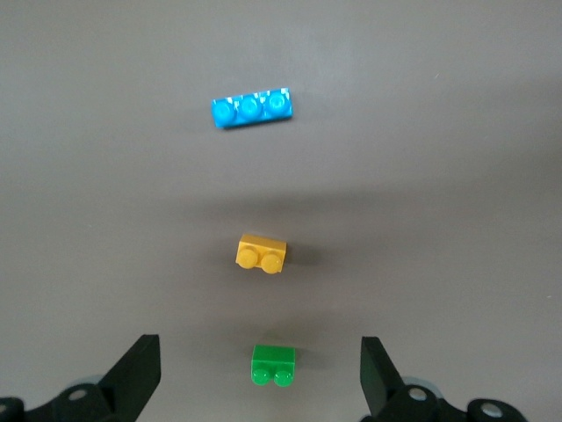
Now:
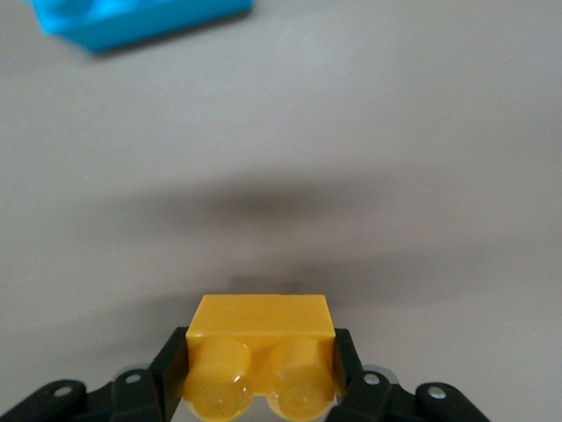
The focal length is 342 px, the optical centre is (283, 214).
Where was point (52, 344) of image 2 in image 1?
[183, 247]
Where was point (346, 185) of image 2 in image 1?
[322, 194]
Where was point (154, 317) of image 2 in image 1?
[230, 242]
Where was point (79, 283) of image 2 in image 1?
[200, 221]
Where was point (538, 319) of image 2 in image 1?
[410, 271]
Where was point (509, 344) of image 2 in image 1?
[395, 282]
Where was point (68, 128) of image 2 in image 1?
[209, 156]
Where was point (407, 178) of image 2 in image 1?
[350, 194]
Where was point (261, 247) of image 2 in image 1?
[281, 216]
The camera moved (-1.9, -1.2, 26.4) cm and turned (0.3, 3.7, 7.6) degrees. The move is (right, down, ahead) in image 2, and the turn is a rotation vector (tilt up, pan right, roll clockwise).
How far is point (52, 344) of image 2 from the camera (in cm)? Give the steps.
Same point in image 1: (183, 247)
Lens distortion: small
Without the rotation = (183, 247) rotated by (-0.3, -3.7, -7.6) degrees = (164, 264)
Parallax in x = 164 - 52 = 112 px
Pixels from centre = 164 - 283 = -119 px
Depth = (focal length * move right - pixels from centre * move ahead) / parallax = (342 * (-1.9) - (-119) * 26.4) / 112 = (-649.8 - (-3141.6)) / 112 = 2491.8 / 112 = 22.2 cm
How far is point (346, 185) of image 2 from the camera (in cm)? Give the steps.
Same point in image 1: (322, 194)
Lens distortion: small
Without the rotation = (322, 194) rotated by (-0.3, -3.7, -7.6) degrees = (297, 192)
Parallax in x = 297 - 346 = -49 px
Pixels from centre = 297 - 283 = 14 px
Depth = (focal length * move right - pixels from centre * move ahead) / parallax = (342 * (-1.9) - 14 * 26.4) / (-49) = (-649.8 - 369.6) / (-49) = -1019.4 / (-49) = 20.8 cm
